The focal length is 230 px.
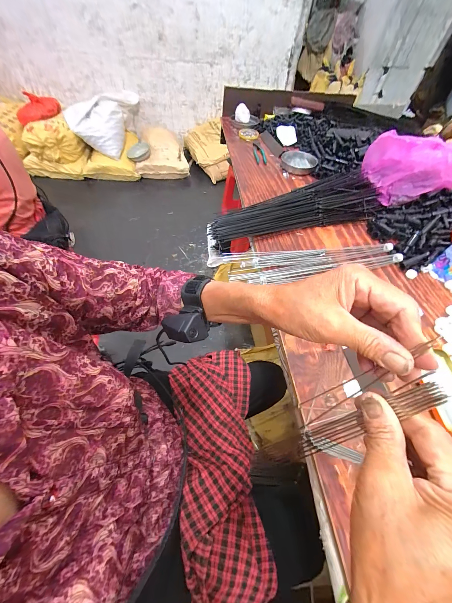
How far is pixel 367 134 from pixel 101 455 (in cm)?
125.1

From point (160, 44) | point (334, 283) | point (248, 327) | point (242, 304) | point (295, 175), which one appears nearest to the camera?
point (334, 283)

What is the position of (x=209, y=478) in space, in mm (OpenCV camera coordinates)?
(-32, 340, 449)

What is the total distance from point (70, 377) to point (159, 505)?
291 mm

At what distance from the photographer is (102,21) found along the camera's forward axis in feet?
5.593

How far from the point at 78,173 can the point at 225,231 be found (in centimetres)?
194.5

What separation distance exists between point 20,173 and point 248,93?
0.948 meters

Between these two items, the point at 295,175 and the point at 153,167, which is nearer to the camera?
the point at 295,175

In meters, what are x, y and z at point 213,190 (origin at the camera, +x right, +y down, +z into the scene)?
(-0.110, -0.960, 2.029)

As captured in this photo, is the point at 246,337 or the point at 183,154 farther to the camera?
the point at 183,154

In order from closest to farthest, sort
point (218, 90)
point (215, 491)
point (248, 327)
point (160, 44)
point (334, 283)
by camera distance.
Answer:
point (334, 283) < point (215, 491) < point (248, 327) < point (160, 44) < point (218, 90)

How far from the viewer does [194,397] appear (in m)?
0.522

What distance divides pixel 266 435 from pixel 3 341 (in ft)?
3.248

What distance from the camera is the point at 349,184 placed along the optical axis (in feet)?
2.442

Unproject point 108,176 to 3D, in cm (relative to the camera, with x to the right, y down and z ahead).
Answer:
(-96.9, -103.2, 193.1)

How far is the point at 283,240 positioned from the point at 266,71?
2226 mm

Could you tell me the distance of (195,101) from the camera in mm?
2109

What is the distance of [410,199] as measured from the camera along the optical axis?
69.4cm

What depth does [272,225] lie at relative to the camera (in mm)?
646

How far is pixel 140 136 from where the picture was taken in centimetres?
206.2

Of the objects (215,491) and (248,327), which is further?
(248,327)

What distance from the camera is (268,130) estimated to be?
3.318 ft

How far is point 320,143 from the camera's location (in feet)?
3.067
